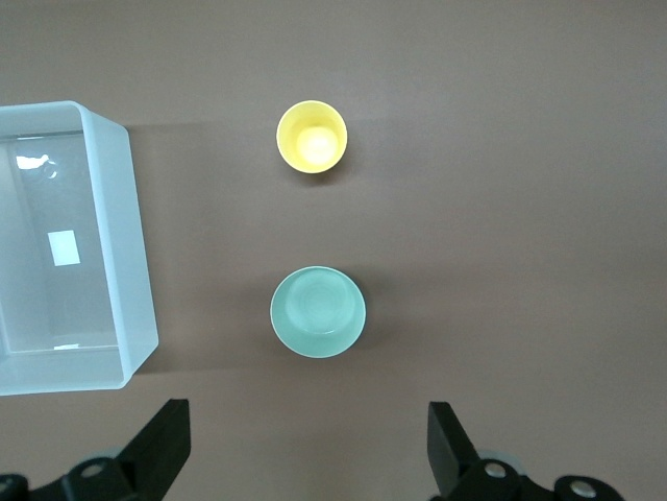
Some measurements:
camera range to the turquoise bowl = 54.9 cm
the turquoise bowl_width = 12.1 cm
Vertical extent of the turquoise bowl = 3.5 cm
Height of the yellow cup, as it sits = 6.0 cm
